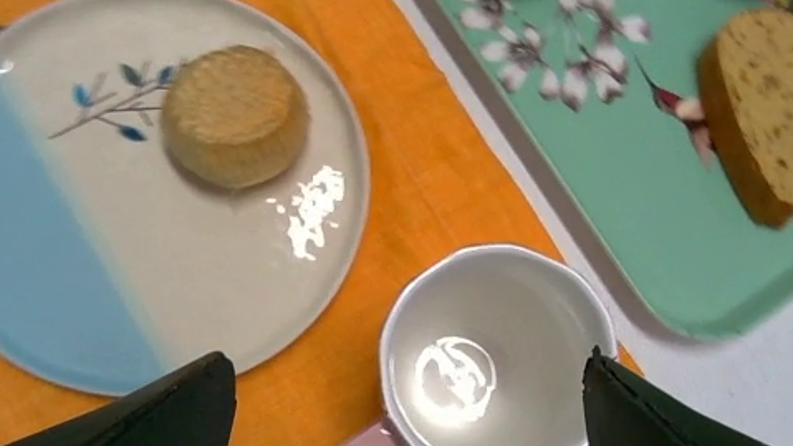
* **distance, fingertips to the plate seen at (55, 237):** 24 cm.
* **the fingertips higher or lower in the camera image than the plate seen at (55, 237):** Lower.
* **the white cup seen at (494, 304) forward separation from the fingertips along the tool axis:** 8 cm.
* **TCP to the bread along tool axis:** 16 cm.
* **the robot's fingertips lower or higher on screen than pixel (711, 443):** Higher.
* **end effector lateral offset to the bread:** 9 cm left.
